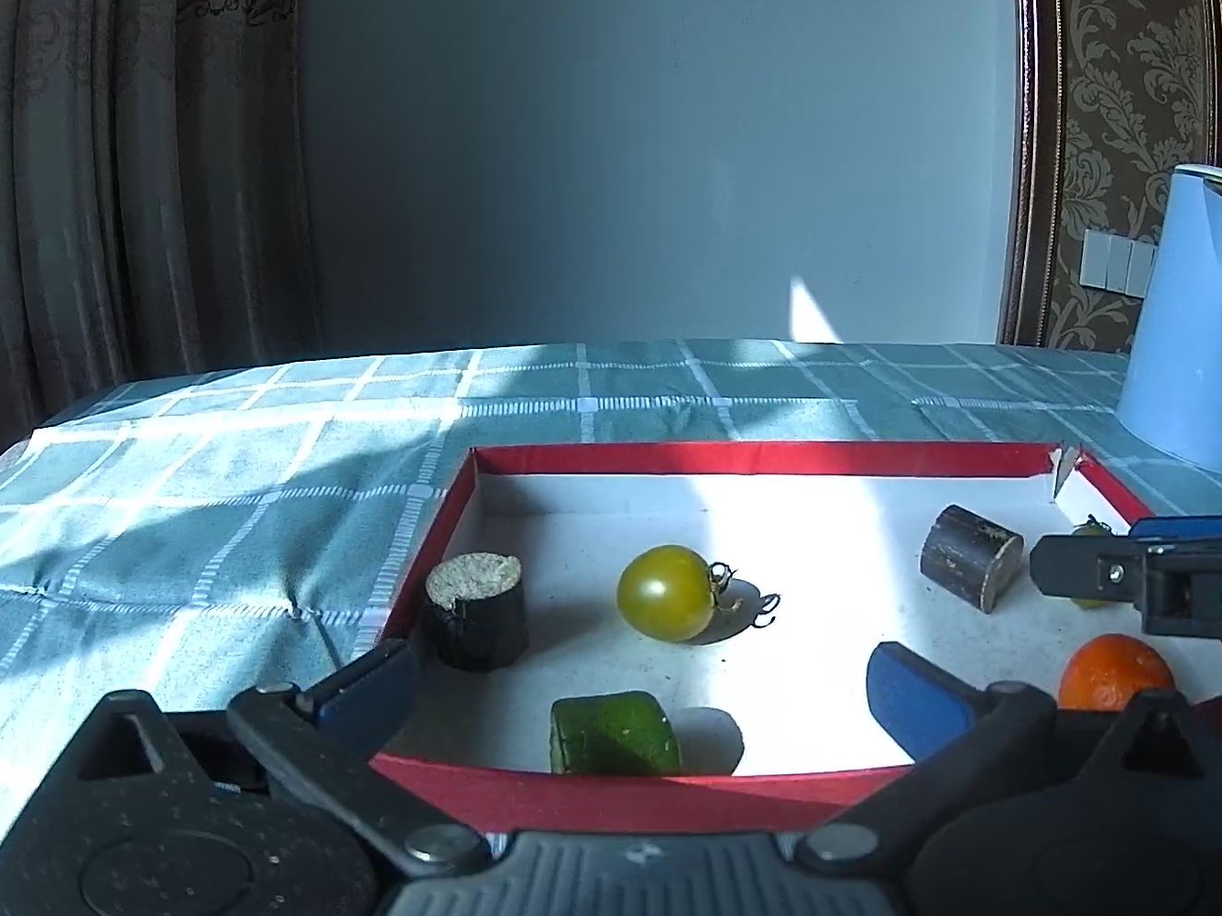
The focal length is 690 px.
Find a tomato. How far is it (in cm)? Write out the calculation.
Pixel: (664, 593)
Edges: (616, 593), (714, 593)
Size in pixels = 714 - 616 = 98 px
True size: about 3.3 cm
Depth = focal length * true size / size in pixels = 690 * 3.3 / 98 = 23.2 cm
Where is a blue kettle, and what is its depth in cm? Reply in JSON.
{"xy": [1204, 377], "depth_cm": 38.1}
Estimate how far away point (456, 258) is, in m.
1.109
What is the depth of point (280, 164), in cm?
102.5
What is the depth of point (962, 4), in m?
0.789
